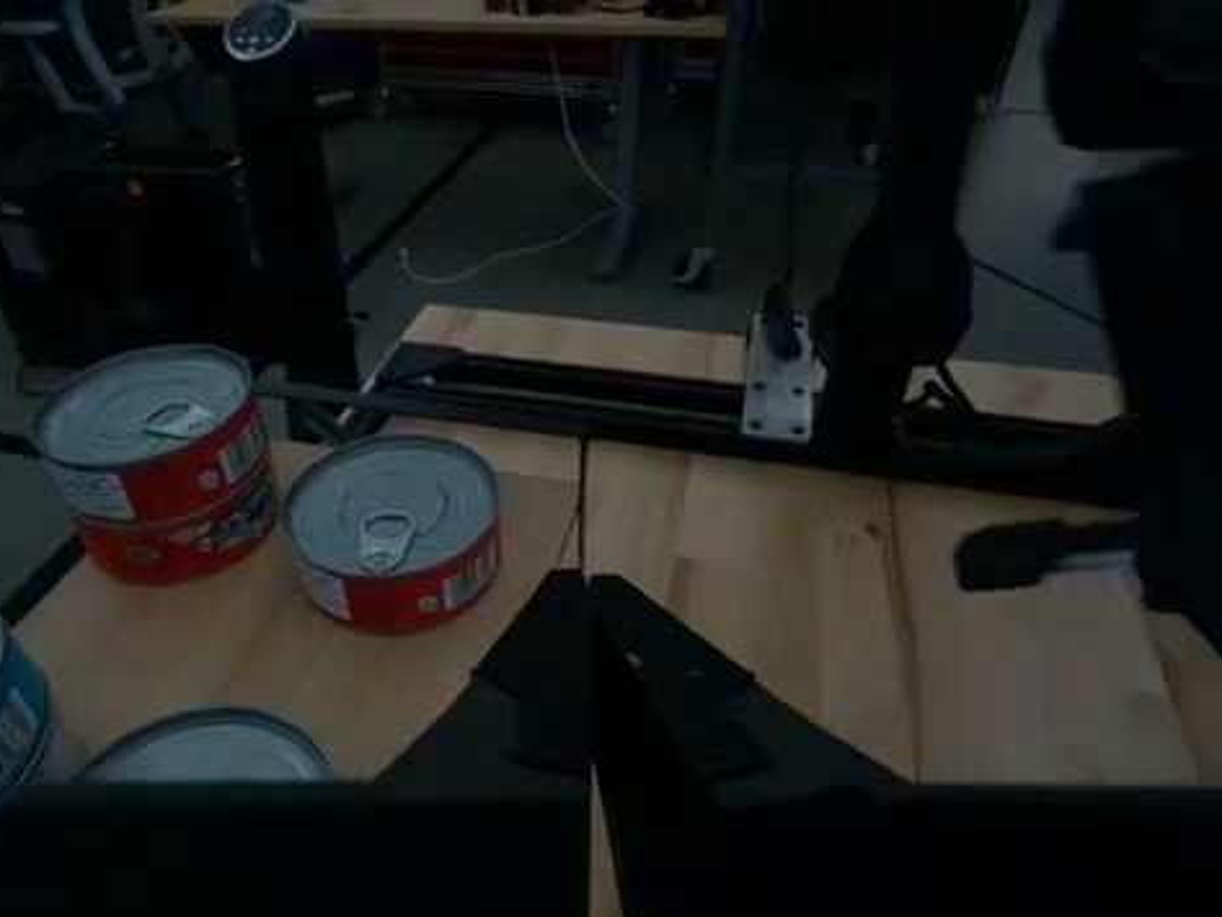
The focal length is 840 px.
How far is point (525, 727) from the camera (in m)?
0.066
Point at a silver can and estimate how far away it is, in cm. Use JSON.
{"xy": [223, 745], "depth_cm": 24.2}
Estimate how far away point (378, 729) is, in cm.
28.1
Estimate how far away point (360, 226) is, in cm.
319.0
